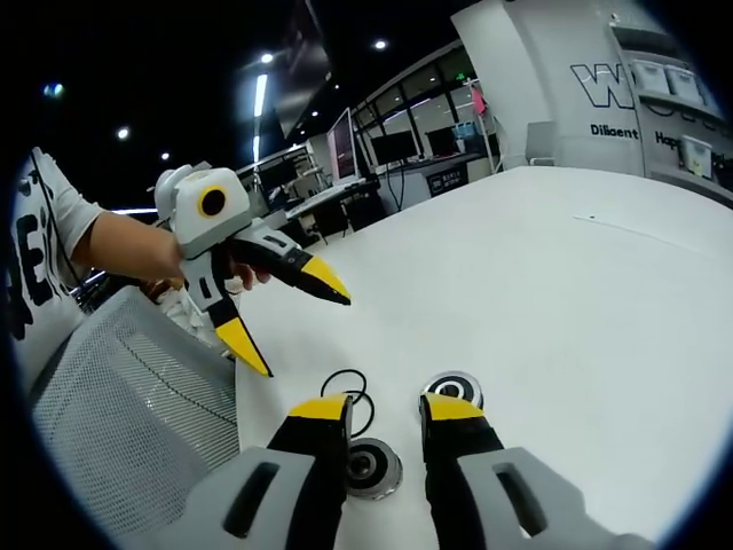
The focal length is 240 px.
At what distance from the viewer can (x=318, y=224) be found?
3.262m

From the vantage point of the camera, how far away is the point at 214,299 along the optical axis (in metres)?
0.157

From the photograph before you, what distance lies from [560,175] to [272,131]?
4534 mm

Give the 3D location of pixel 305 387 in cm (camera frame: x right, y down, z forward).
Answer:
(-6.8, 10.1, 21.0)

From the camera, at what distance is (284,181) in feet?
9.827

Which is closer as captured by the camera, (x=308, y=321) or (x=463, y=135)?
(x=308, y=321)

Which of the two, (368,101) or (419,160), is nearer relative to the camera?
(419,160)

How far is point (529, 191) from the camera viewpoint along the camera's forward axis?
0.512 meters

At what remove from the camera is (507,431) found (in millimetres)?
116

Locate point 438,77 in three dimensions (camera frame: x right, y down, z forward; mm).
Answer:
(903, -3005, 2534)

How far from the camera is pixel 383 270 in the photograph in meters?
0.377

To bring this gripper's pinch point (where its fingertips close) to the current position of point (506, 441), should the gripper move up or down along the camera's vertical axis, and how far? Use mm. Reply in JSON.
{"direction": "down", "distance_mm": 37}

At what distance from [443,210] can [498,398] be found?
1.638 feet

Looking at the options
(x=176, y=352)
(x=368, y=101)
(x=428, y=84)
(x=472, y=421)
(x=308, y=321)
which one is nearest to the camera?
(x=472, y=421)

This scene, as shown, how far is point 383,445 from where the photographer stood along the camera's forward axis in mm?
123

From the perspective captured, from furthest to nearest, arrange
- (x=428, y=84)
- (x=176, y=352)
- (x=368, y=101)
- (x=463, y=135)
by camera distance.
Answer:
(x=368, y=101)
(x=428, y=84)
(x=463, y=135)
(x=176, y=352)

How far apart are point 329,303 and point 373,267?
0.102 m

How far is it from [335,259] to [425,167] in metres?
1.670

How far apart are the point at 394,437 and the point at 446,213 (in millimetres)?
491

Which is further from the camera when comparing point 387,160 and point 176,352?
point 387,160

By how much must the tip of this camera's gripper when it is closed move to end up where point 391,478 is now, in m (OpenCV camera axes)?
(0.004, 0.051, -0.020)

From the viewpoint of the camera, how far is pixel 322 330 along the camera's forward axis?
0.287 m

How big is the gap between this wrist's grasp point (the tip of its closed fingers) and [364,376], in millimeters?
82

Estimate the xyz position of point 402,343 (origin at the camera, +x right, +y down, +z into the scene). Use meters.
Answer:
(0.025, 0.058, 0.226)

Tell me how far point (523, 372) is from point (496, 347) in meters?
0.036

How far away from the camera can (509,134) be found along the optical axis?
178.1 centimetres

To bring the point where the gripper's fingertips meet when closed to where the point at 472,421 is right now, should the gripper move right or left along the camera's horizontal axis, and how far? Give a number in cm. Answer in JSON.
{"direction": "right", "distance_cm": 3.3}
